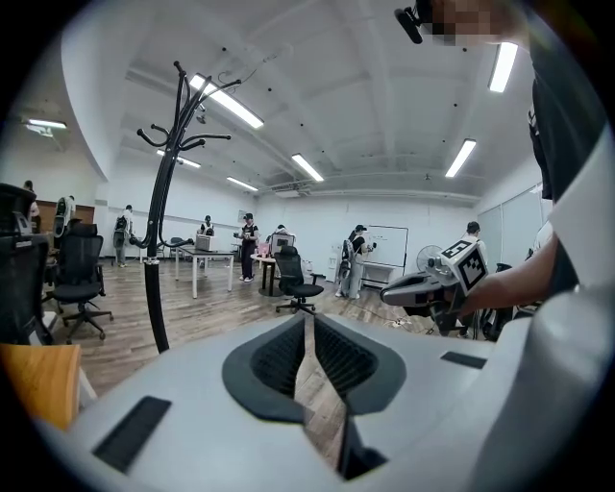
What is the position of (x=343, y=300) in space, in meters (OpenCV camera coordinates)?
(0.739, 1.134, 2.902)

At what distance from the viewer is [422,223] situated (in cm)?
345.0

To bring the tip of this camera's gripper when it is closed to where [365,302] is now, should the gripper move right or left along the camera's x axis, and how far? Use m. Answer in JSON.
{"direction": "right", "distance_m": 1.209}

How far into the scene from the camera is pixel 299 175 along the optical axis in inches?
178.83

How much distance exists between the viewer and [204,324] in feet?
4.52

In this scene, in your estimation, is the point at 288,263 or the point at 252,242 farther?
the point at 252,242

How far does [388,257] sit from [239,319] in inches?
126.75

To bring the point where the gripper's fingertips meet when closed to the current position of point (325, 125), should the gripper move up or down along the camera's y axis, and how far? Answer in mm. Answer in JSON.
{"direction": "up", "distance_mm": 2694}

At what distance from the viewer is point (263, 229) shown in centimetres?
596.7

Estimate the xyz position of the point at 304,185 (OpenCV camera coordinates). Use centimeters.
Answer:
(-14.6, -207.2, 471.6)

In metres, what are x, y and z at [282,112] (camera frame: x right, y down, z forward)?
(-0.518, -2.633, 2.222)

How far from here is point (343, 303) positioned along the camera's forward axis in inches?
107.22

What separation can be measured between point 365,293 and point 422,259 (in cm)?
174.1

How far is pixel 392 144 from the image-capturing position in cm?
279.2

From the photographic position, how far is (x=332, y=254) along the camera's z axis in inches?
176.29

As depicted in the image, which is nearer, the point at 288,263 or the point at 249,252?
the point at 288,263

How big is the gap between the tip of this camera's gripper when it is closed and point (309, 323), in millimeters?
2023

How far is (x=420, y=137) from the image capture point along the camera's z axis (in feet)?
7.59

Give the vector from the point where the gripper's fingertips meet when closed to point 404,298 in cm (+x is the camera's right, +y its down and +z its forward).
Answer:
(15.0, 3.2, 9.7)

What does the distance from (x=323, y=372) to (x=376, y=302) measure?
2278mm

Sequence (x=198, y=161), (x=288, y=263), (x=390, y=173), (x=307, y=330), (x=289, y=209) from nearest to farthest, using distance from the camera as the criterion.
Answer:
(x=307, y=330) → (x=288, y=263) → (x=390, y=173) → (x=198, y=161) → (x=289, y=209)

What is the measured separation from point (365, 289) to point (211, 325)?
3660mm

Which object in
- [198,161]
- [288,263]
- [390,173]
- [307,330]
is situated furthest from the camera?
[198,161]

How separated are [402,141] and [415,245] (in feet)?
8.89

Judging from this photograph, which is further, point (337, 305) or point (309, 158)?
point (309, 158)

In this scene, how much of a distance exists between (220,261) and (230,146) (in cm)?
392.8

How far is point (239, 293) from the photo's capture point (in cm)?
251.6
